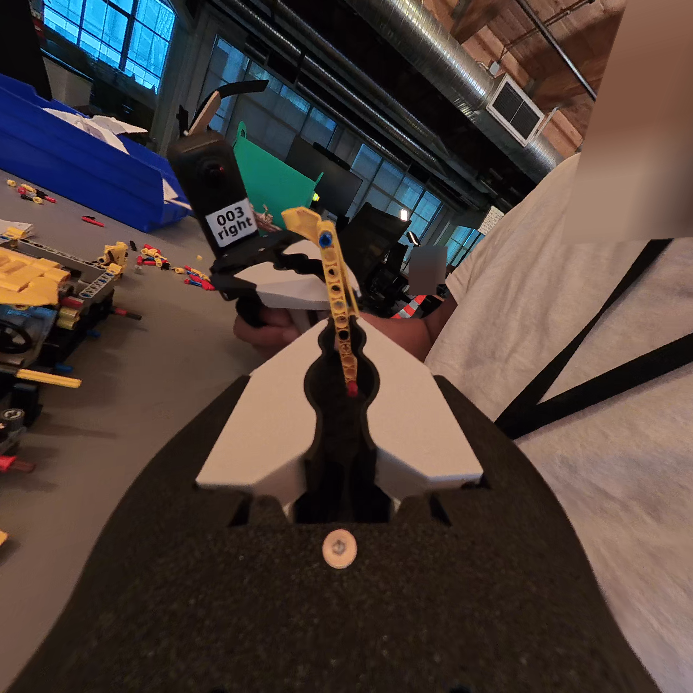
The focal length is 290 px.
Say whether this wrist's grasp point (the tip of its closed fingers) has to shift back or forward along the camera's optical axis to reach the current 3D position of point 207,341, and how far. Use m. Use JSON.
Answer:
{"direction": "forward", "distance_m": 0.159}

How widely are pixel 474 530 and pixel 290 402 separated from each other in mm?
53

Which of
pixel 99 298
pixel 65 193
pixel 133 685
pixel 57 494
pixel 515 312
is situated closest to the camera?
pixel 133 685

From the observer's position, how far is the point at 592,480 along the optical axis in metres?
0.197

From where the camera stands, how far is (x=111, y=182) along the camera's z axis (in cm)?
43.5

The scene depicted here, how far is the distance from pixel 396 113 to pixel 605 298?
6002 mm

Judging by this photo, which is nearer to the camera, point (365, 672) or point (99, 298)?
point (365, 672)

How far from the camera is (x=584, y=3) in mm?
2455

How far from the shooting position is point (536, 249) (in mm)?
294

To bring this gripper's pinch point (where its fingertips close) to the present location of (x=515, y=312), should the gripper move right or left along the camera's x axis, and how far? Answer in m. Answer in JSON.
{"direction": "right", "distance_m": 0.167}

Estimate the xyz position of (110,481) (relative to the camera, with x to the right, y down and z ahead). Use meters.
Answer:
(-0.128, 0.073, 0.157)

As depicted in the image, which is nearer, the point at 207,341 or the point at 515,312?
the point at 515,312

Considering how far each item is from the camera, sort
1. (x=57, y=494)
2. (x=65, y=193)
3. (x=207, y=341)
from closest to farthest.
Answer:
(x=57, y=494)
(x=207, y=341)
(x=65, y=193)

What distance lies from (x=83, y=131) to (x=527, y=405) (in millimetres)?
635

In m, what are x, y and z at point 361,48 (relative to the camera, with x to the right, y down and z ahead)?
(0.208, -4.254, 4.146)

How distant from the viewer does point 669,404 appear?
0.180 m

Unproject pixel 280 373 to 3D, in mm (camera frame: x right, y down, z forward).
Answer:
(-22, 9, 96)

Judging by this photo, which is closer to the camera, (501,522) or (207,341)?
(501,522)

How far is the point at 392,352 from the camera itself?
10.7cm

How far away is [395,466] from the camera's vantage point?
6.8 cm

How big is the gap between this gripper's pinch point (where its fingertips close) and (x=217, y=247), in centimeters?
16.6

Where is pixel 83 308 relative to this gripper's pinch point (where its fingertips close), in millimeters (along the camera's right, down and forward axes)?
(-190, -13, 58)

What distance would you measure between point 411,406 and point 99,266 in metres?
0.316

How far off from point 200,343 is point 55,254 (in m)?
0.129

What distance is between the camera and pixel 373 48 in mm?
4098

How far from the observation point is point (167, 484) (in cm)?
6.3

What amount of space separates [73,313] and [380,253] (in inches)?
47.38
